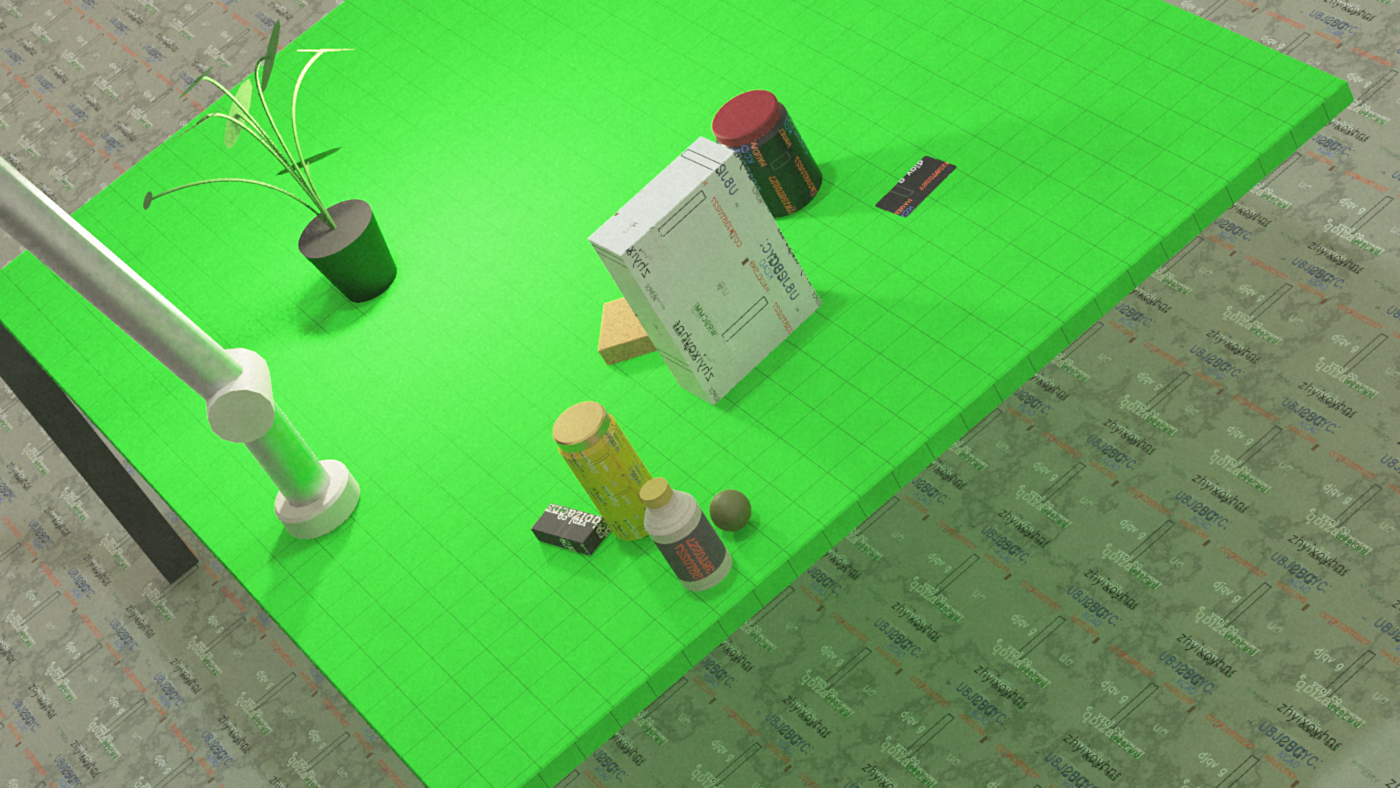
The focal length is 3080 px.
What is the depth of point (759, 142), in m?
3.376
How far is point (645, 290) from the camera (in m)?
3.160
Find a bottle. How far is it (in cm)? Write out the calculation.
Position in the image: (684, 536)
Edges: (658, 548), (705, 517)
Size in the image = √((705 - 658)² + (548 - 517)²) = 56 px
Physical size ≈ 5.6 cm
Depth = focal length · physical size / size in the image = 3080 · 5.6 / 56 = 308.0 cm
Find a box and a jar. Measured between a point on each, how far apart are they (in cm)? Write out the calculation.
Box: pixel (706, 270), depth ≈ 319.8 cm
Jar: pixel (604, 466), depth ≈ 308.8 cm
Offset across the image ≈ 22.5 cm
Depth offset = 319.8 - 308.8 = 11.0 cm
Total distance = √(offset across the image² + depth offset²) = √(22.5² + 11.0²) = 25.0 cm
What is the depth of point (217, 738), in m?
4.262
